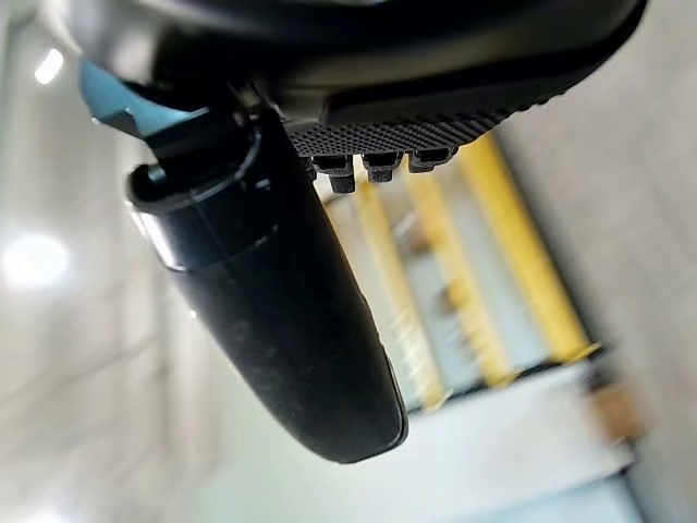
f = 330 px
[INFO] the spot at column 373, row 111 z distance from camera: 0.057m
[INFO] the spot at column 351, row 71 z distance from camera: 0.049m
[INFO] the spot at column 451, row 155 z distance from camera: 0.101m
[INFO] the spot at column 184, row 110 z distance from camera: 0.049m
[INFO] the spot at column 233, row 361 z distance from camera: 0.067m
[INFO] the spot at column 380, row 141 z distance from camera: 0.075m
